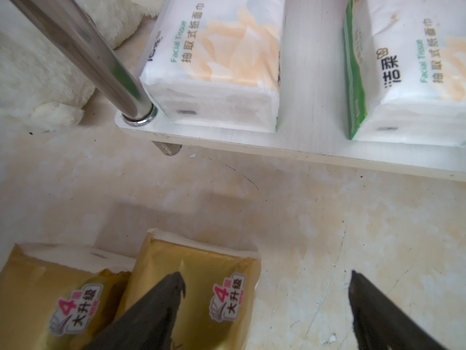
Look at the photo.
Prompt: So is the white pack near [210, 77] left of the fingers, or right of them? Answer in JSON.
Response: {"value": "left"}

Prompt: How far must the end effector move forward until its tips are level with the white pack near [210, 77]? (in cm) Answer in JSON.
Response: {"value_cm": 6.9}

